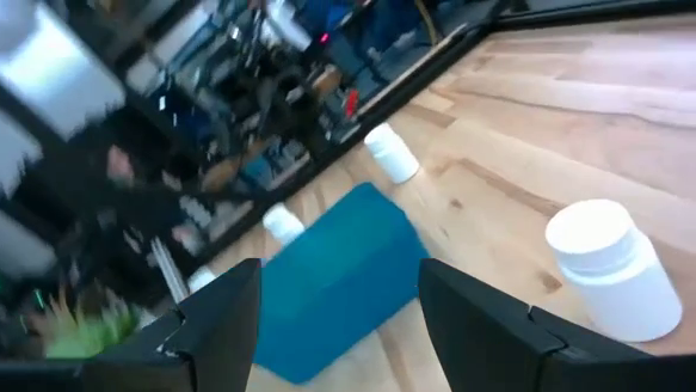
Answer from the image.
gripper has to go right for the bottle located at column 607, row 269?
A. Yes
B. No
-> A
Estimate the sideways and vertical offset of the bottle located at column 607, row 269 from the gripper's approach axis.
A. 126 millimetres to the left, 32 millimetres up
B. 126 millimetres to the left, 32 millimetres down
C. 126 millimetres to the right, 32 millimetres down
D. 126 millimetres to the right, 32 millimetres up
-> C
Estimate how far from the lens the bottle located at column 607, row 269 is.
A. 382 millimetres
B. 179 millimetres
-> B
